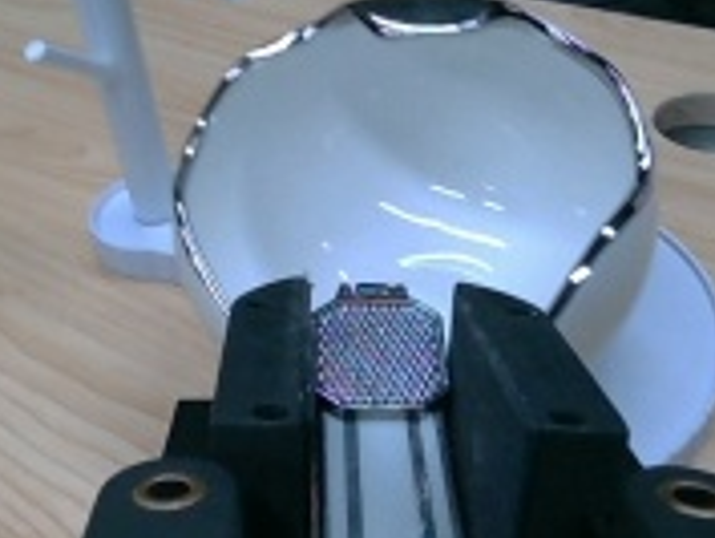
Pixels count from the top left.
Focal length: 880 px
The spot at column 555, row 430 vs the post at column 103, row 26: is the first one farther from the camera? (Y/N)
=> N.
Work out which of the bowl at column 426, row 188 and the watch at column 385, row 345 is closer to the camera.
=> The watch is the nearer one.
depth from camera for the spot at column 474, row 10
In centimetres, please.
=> I'd estimate 25.3 centimetres.
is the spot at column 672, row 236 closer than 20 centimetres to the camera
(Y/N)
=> N.
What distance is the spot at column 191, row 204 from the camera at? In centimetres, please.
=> It's 25.4 centimetres away.
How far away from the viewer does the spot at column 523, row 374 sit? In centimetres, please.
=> It's 8.7 centimetres away.
